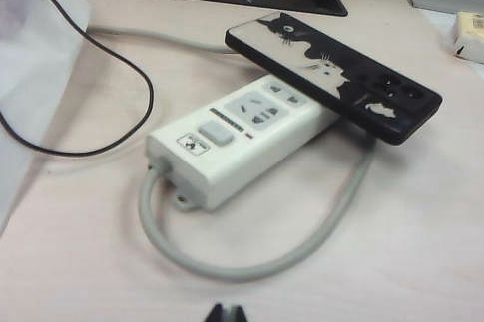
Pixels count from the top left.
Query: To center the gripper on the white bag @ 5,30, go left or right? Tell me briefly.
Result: To center on the white bag @ 5,30, the arm must translate left.
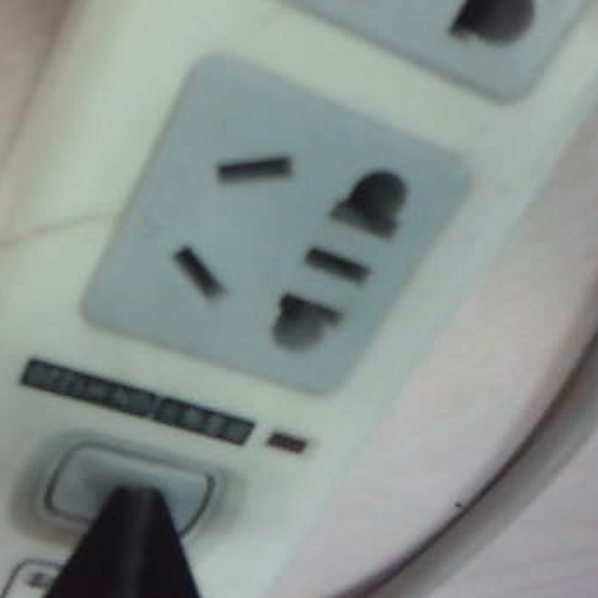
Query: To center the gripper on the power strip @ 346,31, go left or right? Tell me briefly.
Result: To center on the power strip @ 346,31, the arm must translate right.
